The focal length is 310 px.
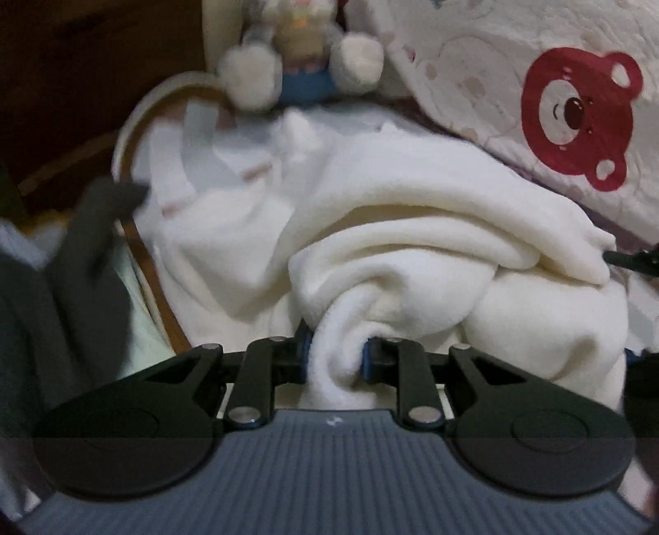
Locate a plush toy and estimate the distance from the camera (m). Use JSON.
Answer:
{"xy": [296, 53], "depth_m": 0.456}

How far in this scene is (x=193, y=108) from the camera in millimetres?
379

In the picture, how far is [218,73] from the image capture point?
0.41 m

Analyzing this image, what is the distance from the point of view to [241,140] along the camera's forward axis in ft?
1.41

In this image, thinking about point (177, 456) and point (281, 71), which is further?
point (281, 71)

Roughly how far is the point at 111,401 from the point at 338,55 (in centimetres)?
57.2

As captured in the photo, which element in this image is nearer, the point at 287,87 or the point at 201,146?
the point at 201,146

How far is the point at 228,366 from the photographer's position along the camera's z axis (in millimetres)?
89

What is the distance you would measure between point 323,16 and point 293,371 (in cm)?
62.2

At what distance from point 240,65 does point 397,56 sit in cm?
30.9

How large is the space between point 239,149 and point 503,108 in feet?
1.46

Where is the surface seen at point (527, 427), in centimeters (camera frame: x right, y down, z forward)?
(4.3, 3.8, 5.0)

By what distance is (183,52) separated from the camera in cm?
36.5

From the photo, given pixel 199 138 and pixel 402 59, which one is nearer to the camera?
pixel 199 138

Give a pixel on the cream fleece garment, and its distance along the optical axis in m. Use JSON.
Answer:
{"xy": [412, 230], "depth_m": 0.131}

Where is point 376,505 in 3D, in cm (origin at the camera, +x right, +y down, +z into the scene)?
(0.7, 4.0, 3.8)

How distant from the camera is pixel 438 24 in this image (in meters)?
0.43

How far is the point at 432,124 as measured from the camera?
0.53 metres

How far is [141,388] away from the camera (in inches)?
2.46
